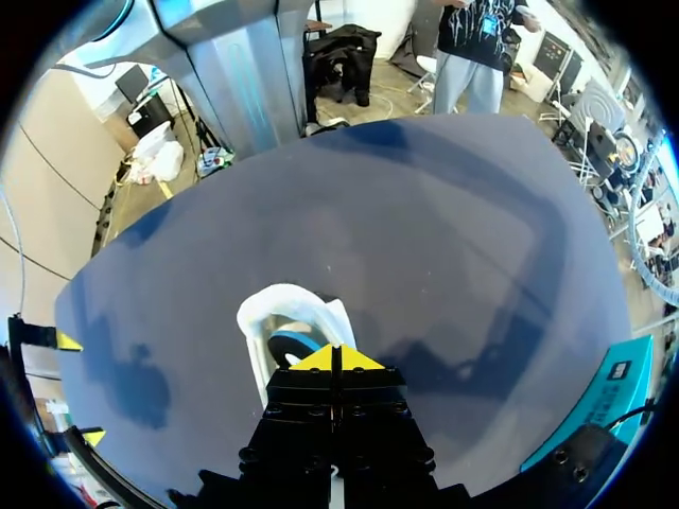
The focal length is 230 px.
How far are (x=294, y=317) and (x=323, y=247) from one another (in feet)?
0.468

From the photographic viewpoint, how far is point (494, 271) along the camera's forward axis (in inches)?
9.68

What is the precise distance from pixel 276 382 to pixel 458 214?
0.982 ft

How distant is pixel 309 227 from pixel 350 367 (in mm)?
210

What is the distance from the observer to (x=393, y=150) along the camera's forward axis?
32.0cm

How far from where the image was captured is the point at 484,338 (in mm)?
218

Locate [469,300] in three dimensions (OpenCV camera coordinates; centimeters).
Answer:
(16.0, 5.0, 23.6)

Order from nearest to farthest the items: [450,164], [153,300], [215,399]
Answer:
[215,399]
[153,300]
[450,164]

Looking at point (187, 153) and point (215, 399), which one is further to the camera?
point (187, 153)

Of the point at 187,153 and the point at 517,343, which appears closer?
the point at 517,343

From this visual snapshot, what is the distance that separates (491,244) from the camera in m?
0.259

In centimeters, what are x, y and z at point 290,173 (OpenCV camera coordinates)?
(-7.0, -12.7, 30.8)

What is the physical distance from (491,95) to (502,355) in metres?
1.266

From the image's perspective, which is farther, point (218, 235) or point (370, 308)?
point (218, 235)

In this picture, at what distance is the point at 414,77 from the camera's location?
173.3 cm

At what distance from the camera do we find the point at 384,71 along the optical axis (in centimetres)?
179.9

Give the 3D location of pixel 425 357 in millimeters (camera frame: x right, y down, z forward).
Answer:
(97, 108, 217)

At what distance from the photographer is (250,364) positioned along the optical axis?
0.221 m

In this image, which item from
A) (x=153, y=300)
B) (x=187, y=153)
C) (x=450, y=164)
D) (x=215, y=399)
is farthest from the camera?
(x=187, y=153)

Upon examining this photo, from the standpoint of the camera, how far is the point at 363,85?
137.5 centimetres

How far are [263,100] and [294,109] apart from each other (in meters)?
0.150

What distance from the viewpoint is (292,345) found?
13.1cm

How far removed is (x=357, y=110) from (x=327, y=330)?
1839 millimetres
